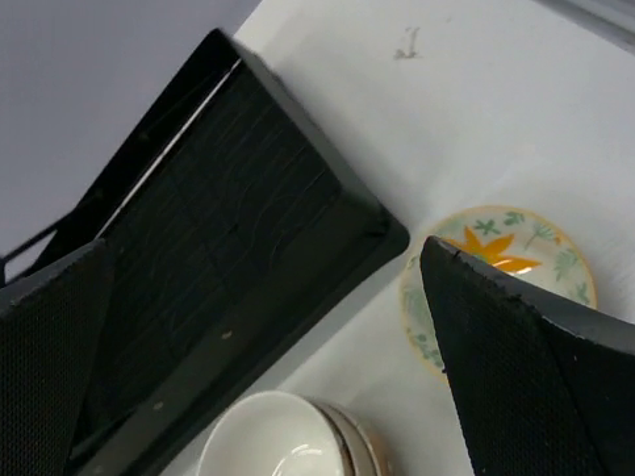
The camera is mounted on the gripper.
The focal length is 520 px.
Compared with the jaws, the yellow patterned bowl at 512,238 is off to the right.
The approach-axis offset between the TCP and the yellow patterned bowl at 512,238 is 10.7 centimetres.
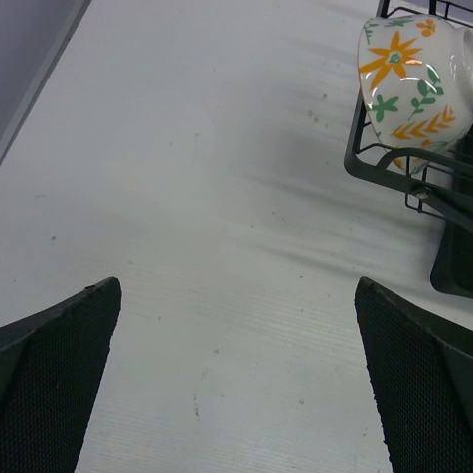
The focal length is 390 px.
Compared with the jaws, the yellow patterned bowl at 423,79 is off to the right.
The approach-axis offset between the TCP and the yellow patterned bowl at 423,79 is 15.4 centimetres.
